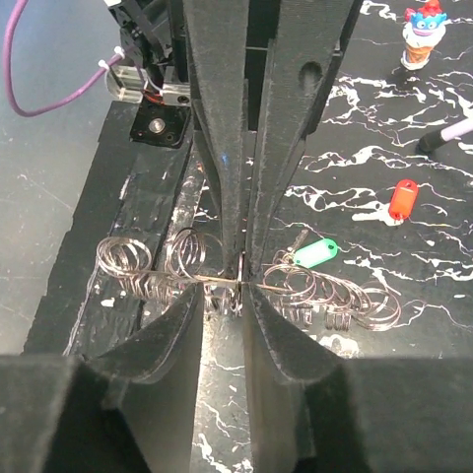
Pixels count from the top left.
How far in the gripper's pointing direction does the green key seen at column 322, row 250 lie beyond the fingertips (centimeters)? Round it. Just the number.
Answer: 18
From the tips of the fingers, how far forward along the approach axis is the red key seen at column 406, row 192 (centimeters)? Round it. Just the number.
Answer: 23
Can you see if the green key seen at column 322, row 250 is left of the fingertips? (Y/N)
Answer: N.
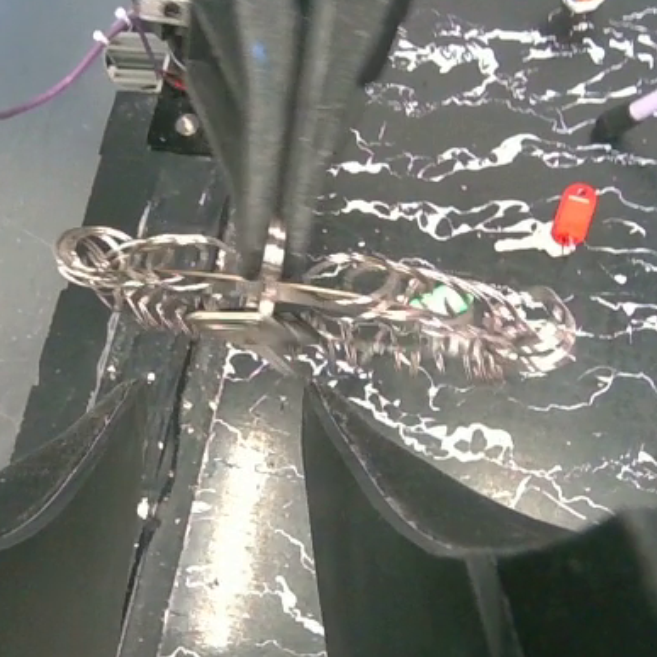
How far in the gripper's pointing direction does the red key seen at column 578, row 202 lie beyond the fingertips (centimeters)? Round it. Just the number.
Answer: 28
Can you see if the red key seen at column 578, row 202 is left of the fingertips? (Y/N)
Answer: N.
